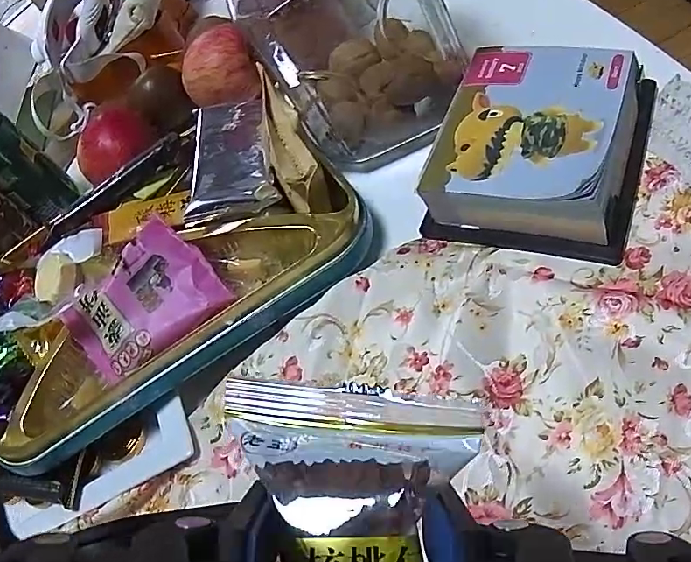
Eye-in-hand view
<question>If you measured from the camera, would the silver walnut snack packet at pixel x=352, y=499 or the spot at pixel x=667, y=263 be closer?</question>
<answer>Closer: the silver walnut snack packet at pixel x=352, y=499</answer>
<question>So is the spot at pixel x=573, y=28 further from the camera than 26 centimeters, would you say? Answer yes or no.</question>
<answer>yes</answer>
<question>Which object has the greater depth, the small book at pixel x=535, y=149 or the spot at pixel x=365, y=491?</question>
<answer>The small book at pixel x=535, y=149 is further.</answer>
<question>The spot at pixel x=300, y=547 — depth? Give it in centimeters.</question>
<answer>11.5 centimeters, roughly.</answer>
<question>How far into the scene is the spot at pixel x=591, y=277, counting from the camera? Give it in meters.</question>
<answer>It's about 0.343 meters away.</answer>
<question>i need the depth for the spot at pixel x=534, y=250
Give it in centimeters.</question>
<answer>Around 36.6 centimeters.</answer>
